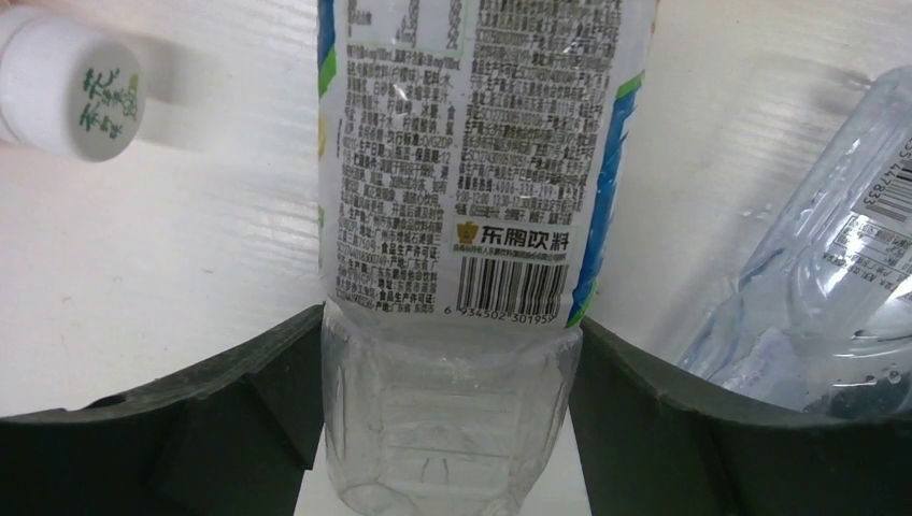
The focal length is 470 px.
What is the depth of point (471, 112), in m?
0.08
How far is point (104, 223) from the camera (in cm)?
15.1
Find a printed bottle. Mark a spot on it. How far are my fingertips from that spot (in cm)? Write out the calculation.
Where the fingertips would meet: at (447, 315), depth ≈ 14.9 cm
Printed bottle: at (452, 161), depth ≈ 8.3 cm
Forward = object depth − fingertip depth = 8.3 − 14.9 = -6.6 cm
Right of the fingertips ≈ 0.3 cm
Down from the fingertips ≈ -3.4 cm
Distance = √(forward² + right² + down²) = √((-6.6)² + 0.3² + (-3.4)²) = 7.4 cm
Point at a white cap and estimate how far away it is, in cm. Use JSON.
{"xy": [70, 97], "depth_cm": 9.6}
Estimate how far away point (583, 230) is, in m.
0.09
